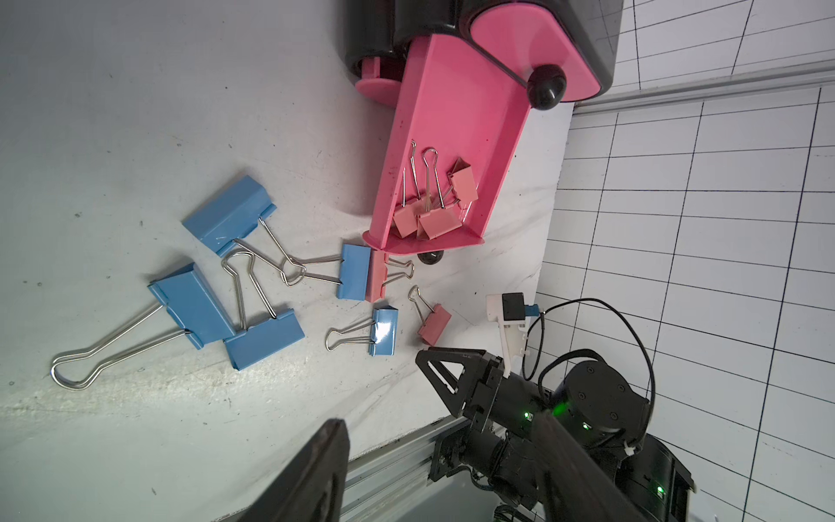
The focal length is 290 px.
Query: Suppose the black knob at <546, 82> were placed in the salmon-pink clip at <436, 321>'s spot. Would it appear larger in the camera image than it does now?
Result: no
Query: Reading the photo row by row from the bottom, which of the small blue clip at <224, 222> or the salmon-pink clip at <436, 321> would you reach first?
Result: the salmon-pink clip
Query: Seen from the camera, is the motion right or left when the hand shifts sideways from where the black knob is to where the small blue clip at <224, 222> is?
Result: left
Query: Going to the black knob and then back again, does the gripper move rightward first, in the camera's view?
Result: yes
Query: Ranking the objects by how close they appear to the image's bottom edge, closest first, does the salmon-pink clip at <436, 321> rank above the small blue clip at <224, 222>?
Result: yes
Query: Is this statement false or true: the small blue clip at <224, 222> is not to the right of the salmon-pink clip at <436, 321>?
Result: true
